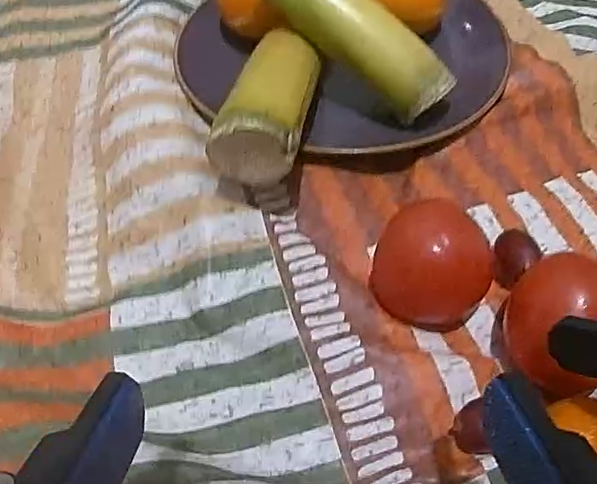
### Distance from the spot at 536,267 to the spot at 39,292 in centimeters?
20.4 cm

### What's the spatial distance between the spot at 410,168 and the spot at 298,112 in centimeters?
6.6 cm

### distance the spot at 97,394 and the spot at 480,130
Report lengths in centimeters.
21.8 cm

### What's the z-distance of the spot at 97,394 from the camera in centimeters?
9.9 cm

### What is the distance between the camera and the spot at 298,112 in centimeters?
21.1 cm

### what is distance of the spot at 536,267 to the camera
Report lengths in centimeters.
17.1 cm

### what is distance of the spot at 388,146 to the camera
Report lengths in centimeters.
23.3 cm

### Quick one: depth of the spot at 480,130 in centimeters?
24.8 cm

